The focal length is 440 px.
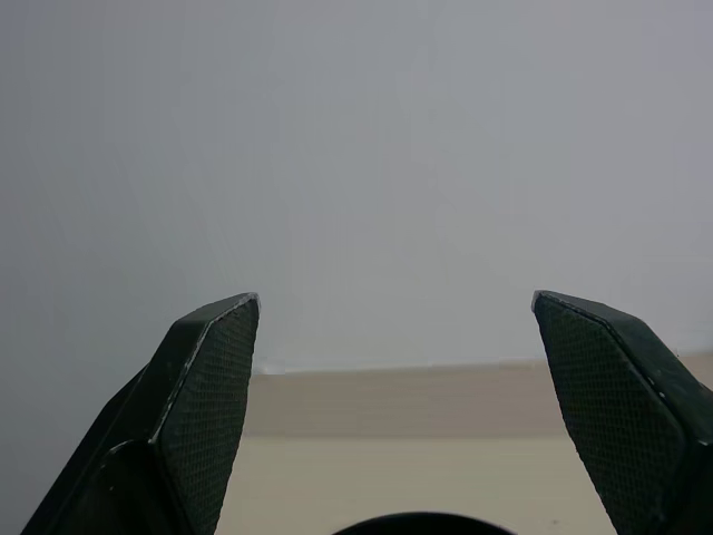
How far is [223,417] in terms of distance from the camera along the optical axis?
7.8 cm

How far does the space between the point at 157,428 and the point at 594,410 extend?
0.234 ft

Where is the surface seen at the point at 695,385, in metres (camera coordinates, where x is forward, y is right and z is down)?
(0.061, 0.047, 0.017)

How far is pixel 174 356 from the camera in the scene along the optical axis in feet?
0.222

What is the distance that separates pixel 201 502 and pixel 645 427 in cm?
6.7

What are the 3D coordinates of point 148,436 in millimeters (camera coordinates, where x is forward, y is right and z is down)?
(56, -27, 22)

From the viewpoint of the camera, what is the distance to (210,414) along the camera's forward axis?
71mm

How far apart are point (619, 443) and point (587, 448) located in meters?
0.012

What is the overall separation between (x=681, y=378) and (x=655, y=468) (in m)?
0.013

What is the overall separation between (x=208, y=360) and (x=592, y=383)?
0.219ft

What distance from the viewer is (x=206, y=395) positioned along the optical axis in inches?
2.78

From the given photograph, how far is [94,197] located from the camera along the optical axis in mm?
765

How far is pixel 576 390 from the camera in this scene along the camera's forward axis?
84mm

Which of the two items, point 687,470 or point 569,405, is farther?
point 569,405

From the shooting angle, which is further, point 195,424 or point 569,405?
point 569,405

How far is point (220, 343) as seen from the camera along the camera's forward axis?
0.078 m

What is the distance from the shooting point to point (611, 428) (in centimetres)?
7.2

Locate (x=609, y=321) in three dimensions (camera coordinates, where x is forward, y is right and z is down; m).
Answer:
(0.074, 0.043, 0.009)

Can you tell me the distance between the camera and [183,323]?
75 mm
